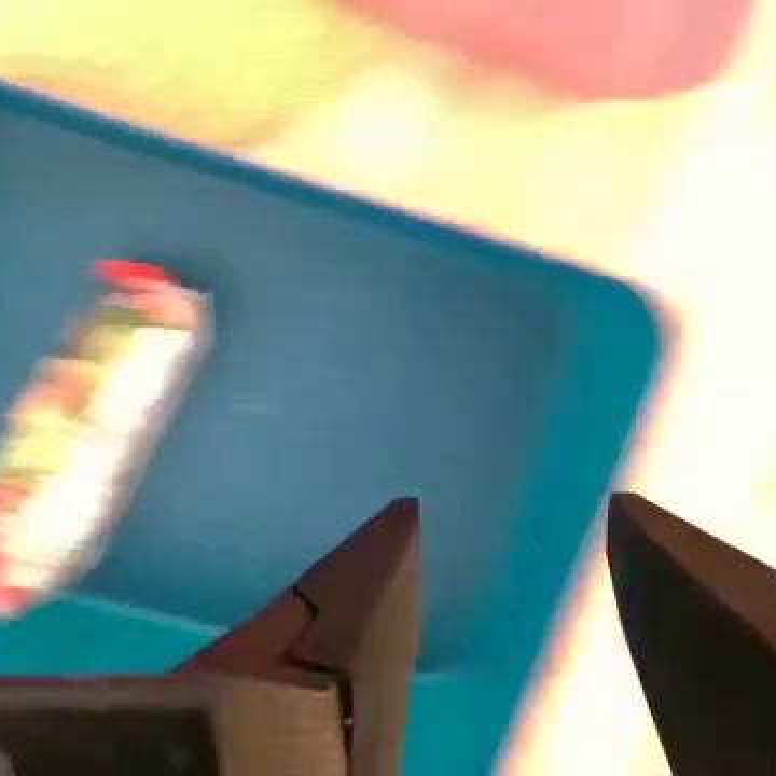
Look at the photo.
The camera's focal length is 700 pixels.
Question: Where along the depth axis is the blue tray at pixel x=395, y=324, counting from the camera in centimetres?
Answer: 25.2 cm

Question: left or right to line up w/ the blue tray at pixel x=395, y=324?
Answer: left

